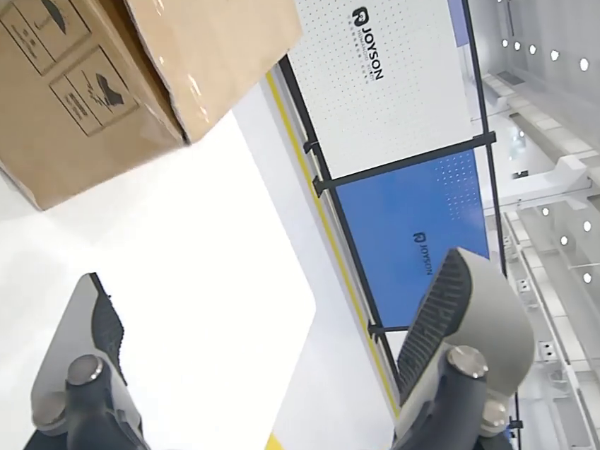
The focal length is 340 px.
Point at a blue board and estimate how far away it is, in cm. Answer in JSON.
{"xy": [405, 217], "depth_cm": 255.3}
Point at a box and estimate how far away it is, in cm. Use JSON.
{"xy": [87, 20], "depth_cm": 15.5}
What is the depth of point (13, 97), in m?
0.196
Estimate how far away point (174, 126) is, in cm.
18.5
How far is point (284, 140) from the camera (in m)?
2.136
